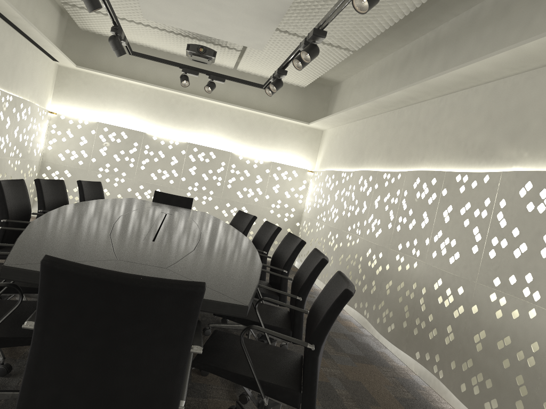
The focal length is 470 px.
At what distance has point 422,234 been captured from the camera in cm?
342

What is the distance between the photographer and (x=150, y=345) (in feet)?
4.14

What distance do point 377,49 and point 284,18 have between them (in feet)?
4.18

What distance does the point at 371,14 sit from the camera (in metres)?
3.61

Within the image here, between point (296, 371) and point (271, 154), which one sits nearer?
point (296, 371)

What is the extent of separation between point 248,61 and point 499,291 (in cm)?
422

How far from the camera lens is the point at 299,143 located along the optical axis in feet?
22.5

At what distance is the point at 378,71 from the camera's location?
5.19 meters

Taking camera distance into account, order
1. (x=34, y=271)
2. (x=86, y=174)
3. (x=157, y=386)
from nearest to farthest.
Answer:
(x=157, y=386) < (x=34, y=271) < (x=86, y=174)

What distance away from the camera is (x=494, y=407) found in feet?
8.12

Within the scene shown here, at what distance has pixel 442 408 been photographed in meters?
2.74

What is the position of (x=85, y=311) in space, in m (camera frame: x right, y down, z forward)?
(-0.48, 0.27, 1.21)

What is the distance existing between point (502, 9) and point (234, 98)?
4.07 meters

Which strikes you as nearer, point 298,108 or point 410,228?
point 410,228

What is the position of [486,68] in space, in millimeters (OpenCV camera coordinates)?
(1294, -822, 2866)

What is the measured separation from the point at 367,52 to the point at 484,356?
352cm

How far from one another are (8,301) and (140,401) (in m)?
0.93

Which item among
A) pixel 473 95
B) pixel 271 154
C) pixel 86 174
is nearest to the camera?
pixel 473 95

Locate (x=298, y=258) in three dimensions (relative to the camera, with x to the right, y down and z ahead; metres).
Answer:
(0.36, 0.75, 6.59)

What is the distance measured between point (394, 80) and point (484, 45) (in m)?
1.46

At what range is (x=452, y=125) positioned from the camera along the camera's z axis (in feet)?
11.3

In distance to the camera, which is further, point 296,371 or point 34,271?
point 296,371

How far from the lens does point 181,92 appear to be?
20.6ft
